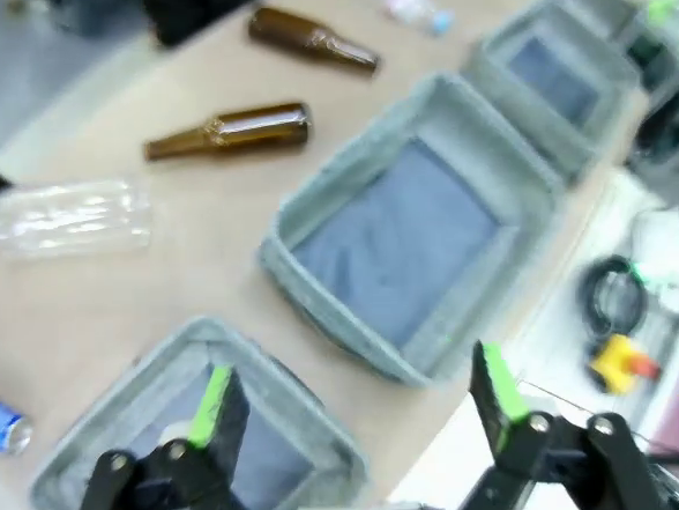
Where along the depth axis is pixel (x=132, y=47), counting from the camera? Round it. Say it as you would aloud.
One hundred sixty-three centimetres.
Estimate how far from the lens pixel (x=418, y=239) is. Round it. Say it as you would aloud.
Forty-nine centimetres.
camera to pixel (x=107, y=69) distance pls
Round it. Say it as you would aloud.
One hundred fifty-seven centimetres.
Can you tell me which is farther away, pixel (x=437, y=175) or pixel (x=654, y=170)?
Pixel (x=654, y=170).
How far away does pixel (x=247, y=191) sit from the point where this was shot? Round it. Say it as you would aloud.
Forty-eight centimetres.
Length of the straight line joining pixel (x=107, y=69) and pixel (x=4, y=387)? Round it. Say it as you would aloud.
One hundred seventy centimetres.
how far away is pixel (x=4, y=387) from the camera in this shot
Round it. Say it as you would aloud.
Thirty-six centimetres.
